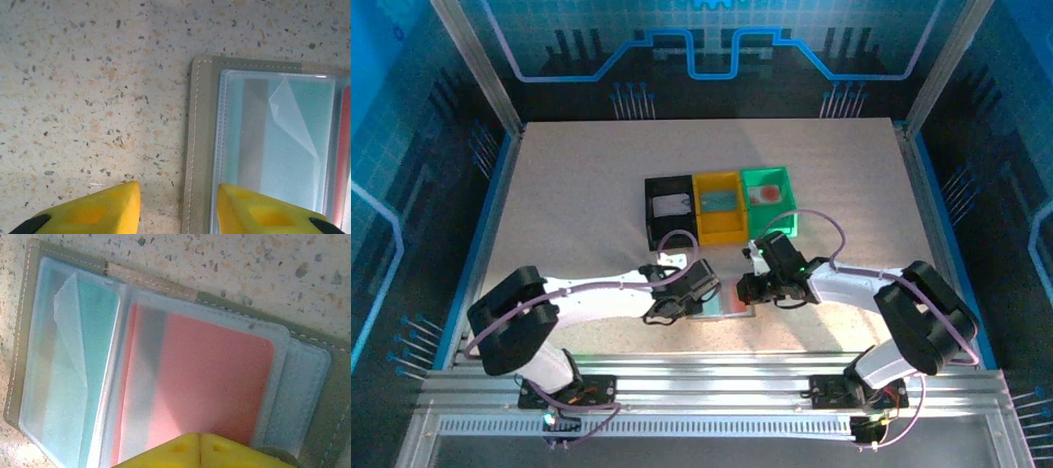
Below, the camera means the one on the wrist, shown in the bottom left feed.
What planar nudge makes the fingers point straight at the teal card at x=72, y=361? A rough figure will do. Reply in plain English.
=> Adjust 6 centimetres left and 1 centimetre up.
Distance, please: fingertips to the red card at x=203, y=376. A rough figure will do. Reply in plain English.
=> I estimate 2 centimetres.
Need to know: does aligning with the card holder at x=342, y=383 require a leftward move of the jaws? True or false?
=> False.
how far ahead along the gripper direction is the teal card at x=72, y=361
A rough figure will do. Reply in plain English.
=> Close to 4 centimetres.
